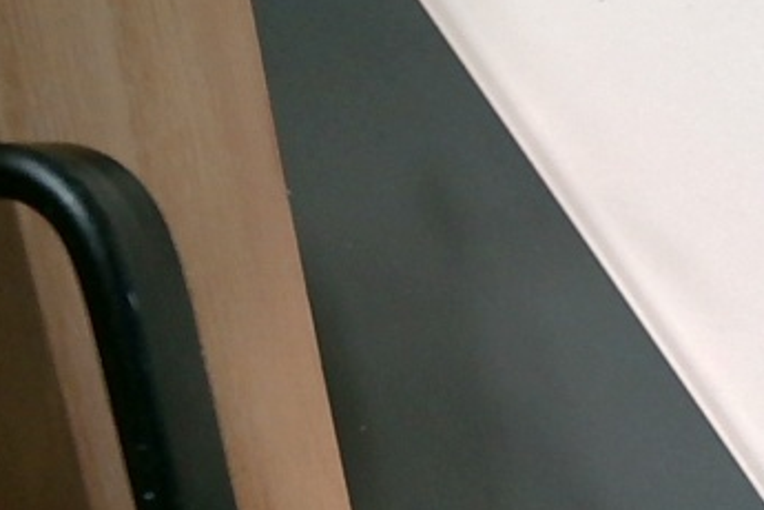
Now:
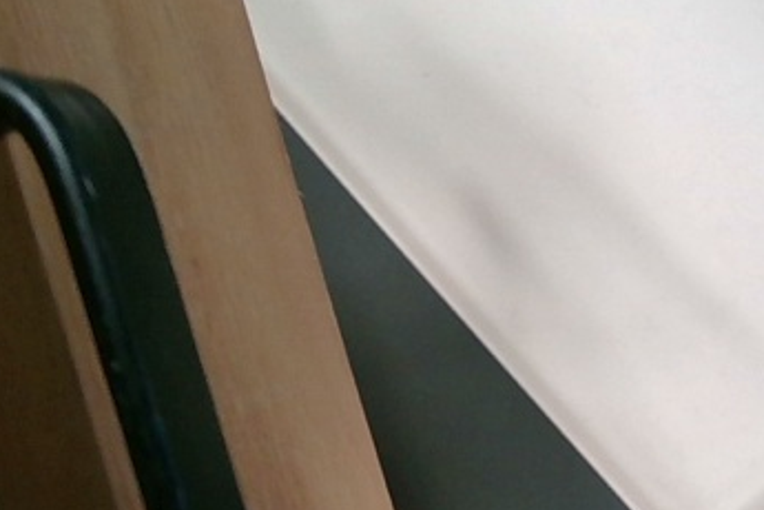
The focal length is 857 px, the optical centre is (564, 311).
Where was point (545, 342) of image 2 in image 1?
[689, 307]
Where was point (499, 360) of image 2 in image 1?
[637, 319]
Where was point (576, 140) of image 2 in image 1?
[762, 103]
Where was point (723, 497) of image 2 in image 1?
out of view
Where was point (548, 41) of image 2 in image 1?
out of view
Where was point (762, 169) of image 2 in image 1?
out of view
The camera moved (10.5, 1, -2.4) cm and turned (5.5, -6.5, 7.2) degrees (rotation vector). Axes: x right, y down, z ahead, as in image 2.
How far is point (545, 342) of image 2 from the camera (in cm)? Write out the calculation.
In image 1: (689, 307)
Lens distortion: small
Corrected for the turn = (689, 307) rotated by (-5.5, 6.5, -7.2) degrees = (795, 368)
Shift in x = 795 - 545 = 250 px
Pixels from centre = 795 - 564 = 231 px
Depth = (focal length · move right - pixels from centre · move ahead) / shift = (857 · 10.5 - 231 · (-2.4)) / 250 = (8998.5 - (-554.4)) / 250 = 9552.9 / 250 = 38.2 cm
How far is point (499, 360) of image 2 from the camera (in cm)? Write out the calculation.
In image 1: (637, 319)
Lens distortion: small
Corrected for the turn = (637, 319) rotated by (-5.5, 6.5, -7.2) degrees = (742, 387)
Shift in x = 742 - 499 = 243 px
Pixels from centre = 742 - 564 = 178 px
Depth = (focal length · move right - pixels from centre · move ahead) / shift = (857 · 10.5 - 178 · (-2.4)) / 243 = (8998.5 - (-427.2)) / 243 = 9425.7 / 243 = 38.8 cm
